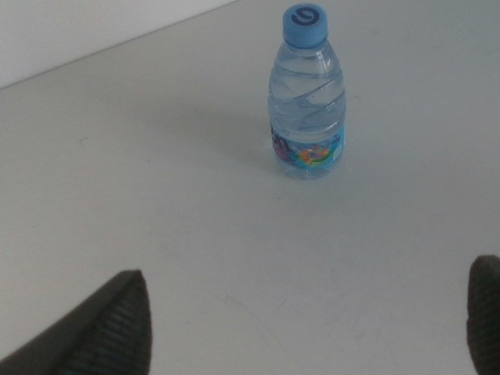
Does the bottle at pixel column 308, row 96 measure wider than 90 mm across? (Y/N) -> N
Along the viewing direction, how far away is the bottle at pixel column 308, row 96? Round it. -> roughly 16 in
